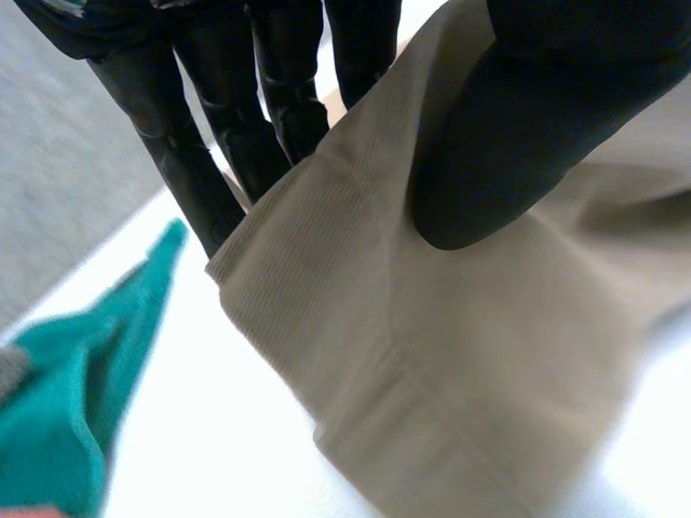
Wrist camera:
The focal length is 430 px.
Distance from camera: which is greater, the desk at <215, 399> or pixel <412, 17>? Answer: pixel <412, 17>
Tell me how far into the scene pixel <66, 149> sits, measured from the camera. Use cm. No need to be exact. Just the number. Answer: 53
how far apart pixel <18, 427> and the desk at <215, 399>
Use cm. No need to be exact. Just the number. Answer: 11
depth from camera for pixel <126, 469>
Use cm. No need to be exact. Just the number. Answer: 25
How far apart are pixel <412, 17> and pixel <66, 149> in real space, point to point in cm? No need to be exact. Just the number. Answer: 47
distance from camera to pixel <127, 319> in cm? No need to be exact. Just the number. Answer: 33
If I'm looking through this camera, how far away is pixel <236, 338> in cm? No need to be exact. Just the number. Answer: 28
